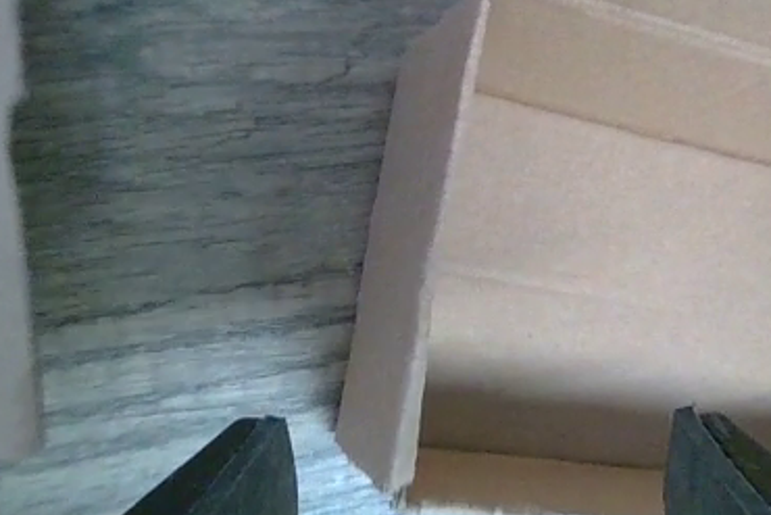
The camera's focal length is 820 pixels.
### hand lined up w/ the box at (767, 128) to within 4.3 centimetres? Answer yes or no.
no

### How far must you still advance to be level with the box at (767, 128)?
~12.5 centimetres

